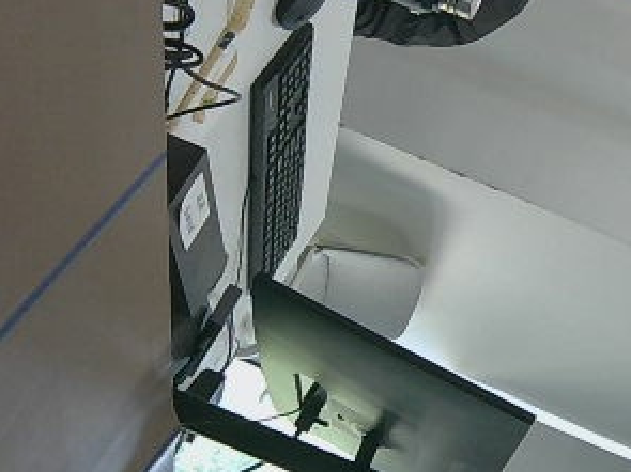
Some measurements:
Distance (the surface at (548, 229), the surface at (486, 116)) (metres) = 0.34
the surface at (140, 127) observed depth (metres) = 0.71
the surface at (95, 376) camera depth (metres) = 0.82
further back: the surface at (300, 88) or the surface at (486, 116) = surface at (486, 116)
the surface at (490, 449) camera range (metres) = 1.06
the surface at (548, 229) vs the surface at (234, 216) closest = surface at (234, 216)
